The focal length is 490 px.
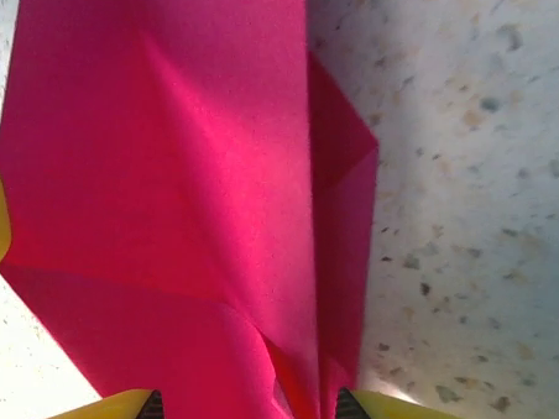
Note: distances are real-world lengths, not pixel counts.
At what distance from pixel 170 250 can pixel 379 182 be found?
55mm

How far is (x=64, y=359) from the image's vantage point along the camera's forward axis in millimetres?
198

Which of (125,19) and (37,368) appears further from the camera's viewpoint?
(37,368)

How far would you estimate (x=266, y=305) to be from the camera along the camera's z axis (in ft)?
0.337

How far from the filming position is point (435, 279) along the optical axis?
9.4cm

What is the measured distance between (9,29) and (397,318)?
18.8cm

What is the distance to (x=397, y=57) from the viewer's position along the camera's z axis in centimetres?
9.4

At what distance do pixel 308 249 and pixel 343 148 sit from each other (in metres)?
0.021

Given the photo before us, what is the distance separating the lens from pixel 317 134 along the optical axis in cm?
9.8

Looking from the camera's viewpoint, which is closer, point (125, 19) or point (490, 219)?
point (490, 219)

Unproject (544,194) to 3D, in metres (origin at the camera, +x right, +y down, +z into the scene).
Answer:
(0.043, -0.002, 0.081)

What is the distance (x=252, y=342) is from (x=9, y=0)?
0.172m

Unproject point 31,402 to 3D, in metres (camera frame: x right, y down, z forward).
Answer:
(-0.125, 0.097, 0.230)

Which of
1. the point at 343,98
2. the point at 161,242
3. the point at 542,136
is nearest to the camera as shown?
the point at 542,136

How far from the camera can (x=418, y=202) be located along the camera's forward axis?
9.4 centimetres

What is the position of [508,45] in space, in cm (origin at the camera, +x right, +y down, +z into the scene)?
(3.7, -2.7, 8.2)

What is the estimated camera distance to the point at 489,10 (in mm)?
83

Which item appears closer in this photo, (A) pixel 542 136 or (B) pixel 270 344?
(A) pixel 542 136

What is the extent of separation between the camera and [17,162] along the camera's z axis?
11.8 centimetres

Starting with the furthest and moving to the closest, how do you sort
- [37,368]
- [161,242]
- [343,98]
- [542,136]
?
[37,368] → [161,242] → [343,98] → [542,136]

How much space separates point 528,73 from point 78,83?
0.098m

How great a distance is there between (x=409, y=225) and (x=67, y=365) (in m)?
0.167

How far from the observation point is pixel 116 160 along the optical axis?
122 mm
